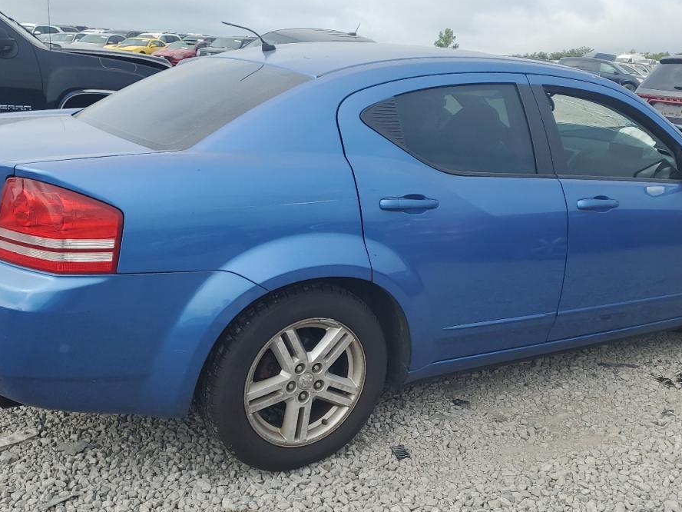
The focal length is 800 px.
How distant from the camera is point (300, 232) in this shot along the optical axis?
8.95 feet

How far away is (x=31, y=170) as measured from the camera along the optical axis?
8.26 ft

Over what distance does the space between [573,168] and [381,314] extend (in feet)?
3.71

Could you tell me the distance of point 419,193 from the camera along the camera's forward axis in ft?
9.77

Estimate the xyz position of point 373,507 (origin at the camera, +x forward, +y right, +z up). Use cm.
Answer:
(282, 12, -89)

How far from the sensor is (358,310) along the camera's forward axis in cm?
292

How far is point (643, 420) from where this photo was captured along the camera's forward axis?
11.6ft

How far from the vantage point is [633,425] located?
348 centimetres

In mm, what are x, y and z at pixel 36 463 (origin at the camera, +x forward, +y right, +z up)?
(2979, -1118, -765)

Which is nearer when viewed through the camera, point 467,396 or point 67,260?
point 67,260

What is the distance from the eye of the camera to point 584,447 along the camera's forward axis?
129 inches

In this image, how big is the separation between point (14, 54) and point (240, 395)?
18.4ft

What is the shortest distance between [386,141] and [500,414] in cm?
137

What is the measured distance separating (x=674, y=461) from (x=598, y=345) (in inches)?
48.4

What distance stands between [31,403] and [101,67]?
5.58 meters

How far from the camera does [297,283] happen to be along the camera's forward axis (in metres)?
2.79

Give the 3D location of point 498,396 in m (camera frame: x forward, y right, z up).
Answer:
(3.71, 0.74, -0.66)

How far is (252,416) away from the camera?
2.83 metres

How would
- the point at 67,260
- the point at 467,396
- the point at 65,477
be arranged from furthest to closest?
1. the point at 467,396
2. the point at 65,477
3. the point at 67,260

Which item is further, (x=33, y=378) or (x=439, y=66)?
(x=439, y=66)

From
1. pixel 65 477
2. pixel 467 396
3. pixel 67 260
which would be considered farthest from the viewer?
pixel 467 396

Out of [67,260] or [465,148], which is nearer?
[67,260]

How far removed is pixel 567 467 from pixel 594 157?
55.5 inches
